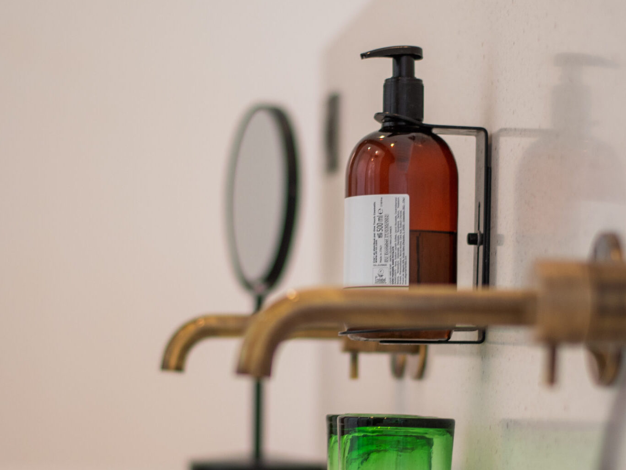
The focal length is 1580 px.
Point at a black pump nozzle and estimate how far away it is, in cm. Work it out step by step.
Pixel: (402, 81)
Edges: (394, 45), (409, 118)
Span in pixels = sqrt((409 - 394)**2 + (118 - 45)**2) = 75 px
Physical span ~ 5.2 cm
Distance from the camera = focal length * physical span / span in pixels = 1580 * 5.2 / 75 = 109.5 cm
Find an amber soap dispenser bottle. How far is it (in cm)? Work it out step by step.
Pixel: (401, 195)
Edges: (401, 45), (401, 336)
Span in pixels = 336 - 45 = 291 px
Physical span ~ 20.2 cm
Distance from the camera = focal length * physical span / span in pixels = 1580 * 20.2 / 291 = 109.7 cm
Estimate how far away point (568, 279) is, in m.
0.798
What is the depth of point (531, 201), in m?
1.090
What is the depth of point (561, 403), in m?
1.024
